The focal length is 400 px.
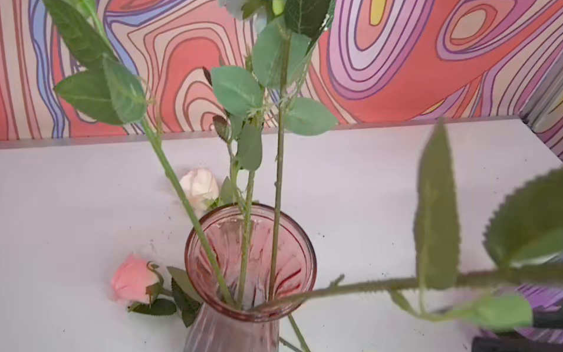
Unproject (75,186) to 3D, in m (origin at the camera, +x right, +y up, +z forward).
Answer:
(-0.314, -0.014, 0.575)

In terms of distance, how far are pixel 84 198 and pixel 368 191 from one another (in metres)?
0.45

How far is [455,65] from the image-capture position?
0.81 meters

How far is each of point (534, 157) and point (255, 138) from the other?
2.469 ft

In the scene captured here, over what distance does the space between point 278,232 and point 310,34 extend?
0.15 metres

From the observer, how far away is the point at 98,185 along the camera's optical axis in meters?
0.58

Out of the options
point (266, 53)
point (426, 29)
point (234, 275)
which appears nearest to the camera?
point (266, 53)

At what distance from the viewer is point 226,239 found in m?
0.32

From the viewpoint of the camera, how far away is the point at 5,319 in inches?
16.77

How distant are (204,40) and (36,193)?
0.34 m

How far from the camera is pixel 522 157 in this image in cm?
82.4

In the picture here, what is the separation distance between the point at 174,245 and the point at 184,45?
0.975 feet

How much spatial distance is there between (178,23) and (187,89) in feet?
0.35

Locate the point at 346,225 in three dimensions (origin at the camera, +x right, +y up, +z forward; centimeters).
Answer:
(9.8, -7.3, 62.0)

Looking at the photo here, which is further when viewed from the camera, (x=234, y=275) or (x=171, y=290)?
(x=171, y=290)

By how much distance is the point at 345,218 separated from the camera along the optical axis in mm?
630

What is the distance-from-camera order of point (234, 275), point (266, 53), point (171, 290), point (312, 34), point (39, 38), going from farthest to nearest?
point (39, 38) > point (171, 290) > point (234, 275) > point (266, 53) > point (312, 34)

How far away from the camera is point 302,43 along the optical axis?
0.801 feet

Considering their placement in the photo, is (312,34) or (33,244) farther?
(33,244)

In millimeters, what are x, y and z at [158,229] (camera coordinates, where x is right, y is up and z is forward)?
(-177, -72, 548)

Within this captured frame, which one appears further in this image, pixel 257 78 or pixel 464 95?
pixel 464 95

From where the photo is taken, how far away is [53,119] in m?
0.63

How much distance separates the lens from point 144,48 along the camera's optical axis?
608mm
